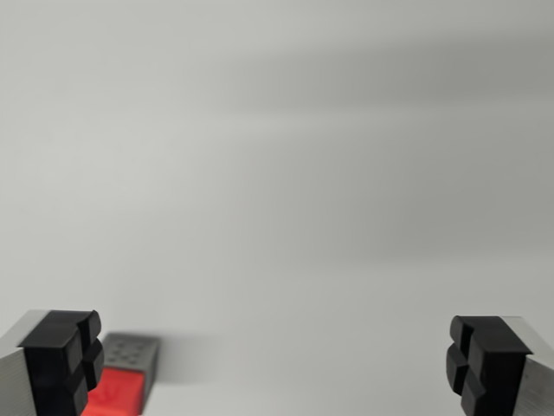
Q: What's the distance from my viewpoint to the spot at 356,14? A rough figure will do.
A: I'd say 16 inches.
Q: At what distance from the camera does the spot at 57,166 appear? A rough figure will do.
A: Approximately 16 inches.
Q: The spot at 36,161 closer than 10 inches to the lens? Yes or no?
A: no
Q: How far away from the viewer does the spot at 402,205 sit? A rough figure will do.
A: Looks like 17 inches.
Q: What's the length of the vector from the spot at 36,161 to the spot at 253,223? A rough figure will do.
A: My estimate is 8 inches.
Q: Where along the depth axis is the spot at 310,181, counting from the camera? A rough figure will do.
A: The spot at 310,181 sits about 17 inches away.
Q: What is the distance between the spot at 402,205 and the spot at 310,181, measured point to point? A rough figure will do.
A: Looks like 4 inches.
